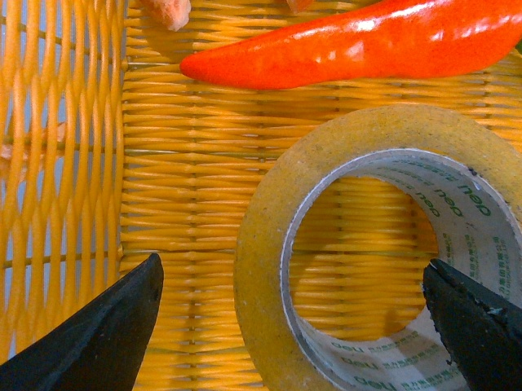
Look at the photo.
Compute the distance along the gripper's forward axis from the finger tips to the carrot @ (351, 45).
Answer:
6.6 cm
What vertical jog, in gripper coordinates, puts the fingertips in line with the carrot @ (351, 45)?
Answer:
up: 5.8 cm
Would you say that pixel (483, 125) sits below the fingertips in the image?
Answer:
nope
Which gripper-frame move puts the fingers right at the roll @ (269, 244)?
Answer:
left: 0.6 cm, up: 0.8 cm, forward: 0.2 cm
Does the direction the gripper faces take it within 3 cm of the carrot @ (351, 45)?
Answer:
nope
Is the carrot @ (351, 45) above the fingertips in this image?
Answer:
yep
